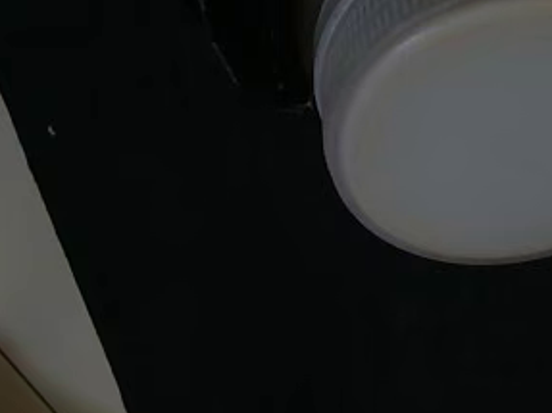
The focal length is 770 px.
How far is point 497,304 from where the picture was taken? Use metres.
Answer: 0.640 m
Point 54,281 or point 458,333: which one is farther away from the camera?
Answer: Point 54,281
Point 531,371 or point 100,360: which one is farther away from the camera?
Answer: Point 100,360
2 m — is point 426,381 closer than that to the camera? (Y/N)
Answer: Y
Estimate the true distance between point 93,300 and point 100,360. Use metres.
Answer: 0.060 m
